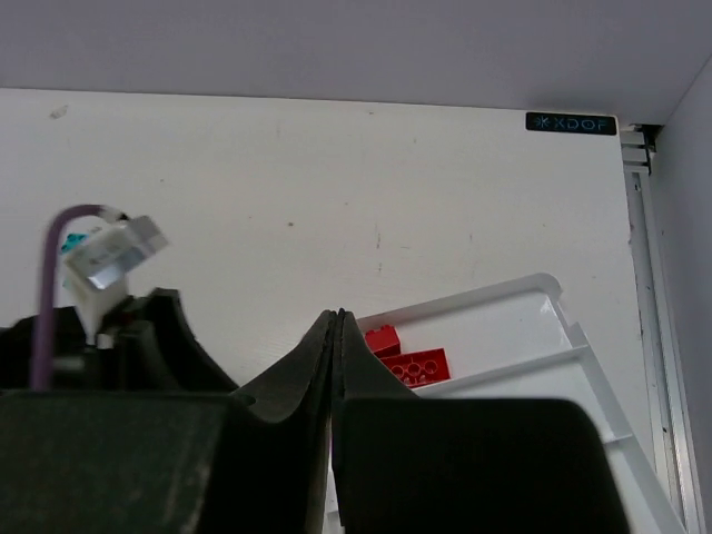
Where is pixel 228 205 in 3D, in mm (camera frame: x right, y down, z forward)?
(-165, -88, 563)

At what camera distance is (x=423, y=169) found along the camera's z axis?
0.551 m

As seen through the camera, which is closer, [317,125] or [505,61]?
[505,61]

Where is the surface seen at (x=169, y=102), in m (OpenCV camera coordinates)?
(-0.289, -0.265, 0.670)

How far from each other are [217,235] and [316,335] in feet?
1.499

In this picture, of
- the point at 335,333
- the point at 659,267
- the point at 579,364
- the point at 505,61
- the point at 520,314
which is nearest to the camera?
the point at 335,333

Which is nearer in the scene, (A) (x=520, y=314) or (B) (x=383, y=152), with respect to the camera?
(A) (x=520, y=314)

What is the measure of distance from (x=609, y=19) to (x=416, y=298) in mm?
364

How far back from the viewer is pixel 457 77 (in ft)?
1.836

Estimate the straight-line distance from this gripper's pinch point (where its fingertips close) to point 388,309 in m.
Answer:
0.322

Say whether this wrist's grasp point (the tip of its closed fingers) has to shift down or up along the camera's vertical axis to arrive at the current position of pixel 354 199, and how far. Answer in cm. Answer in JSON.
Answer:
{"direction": "up", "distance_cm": 10.8}

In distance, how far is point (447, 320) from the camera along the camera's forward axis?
1.482ft

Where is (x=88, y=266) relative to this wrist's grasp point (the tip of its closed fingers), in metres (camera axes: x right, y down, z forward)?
(-0.139, -0.020, 0.086)

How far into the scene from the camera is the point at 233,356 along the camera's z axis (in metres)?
0.465

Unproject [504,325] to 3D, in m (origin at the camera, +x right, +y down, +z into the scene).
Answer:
(0.150, 0.053, 0.441)

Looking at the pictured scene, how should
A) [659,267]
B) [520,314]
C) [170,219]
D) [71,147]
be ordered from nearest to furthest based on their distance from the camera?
[520,314], [659,267], [170,219], [71,147]

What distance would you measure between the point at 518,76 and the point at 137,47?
0.526 metres

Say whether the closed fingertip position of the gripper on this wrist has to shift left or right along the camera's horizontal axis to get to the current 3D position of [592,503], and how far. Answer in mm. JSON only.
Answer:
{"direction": "right", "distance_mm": 22}

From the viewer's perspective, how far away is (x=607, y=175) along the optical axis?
0.514 metres

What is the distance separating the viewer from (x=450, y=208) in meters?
0.519

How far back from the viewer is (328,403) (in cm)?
8.0

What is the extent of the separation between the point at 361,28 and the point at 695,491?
58.7 cm

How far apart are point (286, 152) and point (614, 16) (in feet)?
1.340

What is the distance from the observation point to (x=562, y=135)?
550mm

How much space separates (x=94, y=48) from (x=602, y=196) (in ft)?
2.366

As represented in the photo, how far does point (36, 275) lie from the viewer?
547 mm

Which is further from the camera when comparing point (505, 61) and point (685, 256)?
point (505, 61)
